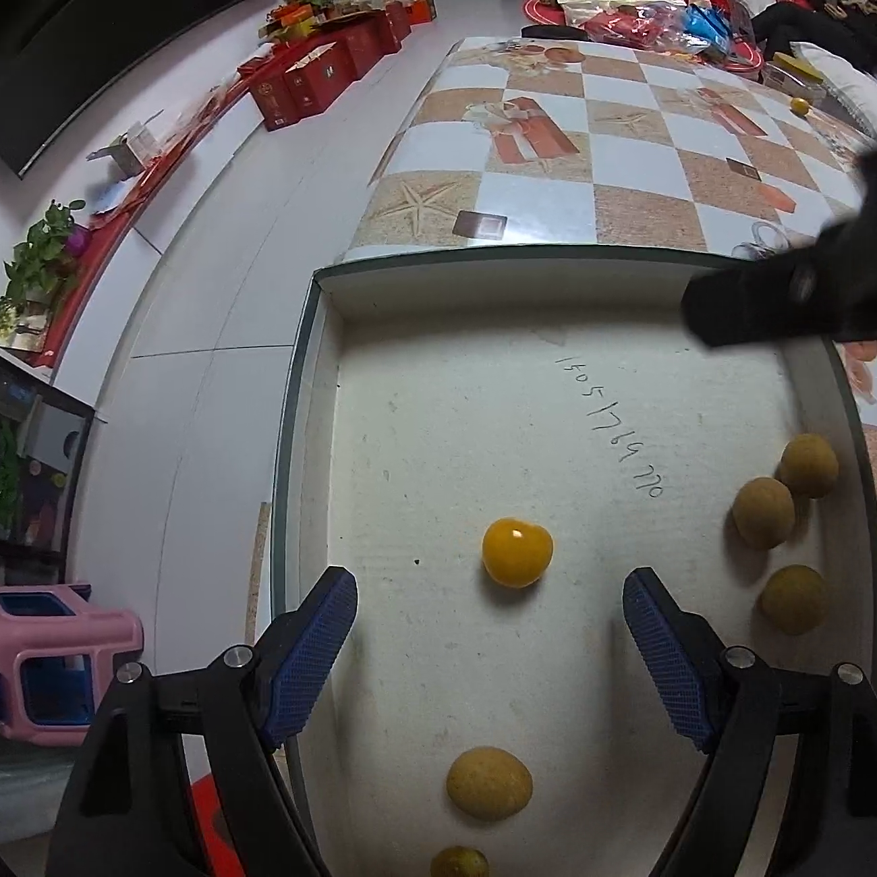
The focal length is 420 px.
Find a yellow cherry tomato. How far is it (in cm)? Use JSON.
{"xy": [517, 552], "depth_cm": 12.3}
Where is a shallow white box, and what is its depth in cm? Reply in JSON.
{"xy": [452, 419], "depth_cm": 15.4}
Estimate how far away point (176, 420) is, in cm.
83.6
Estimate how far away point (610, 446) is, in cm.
14.7
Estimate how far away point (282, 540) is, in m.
0.12
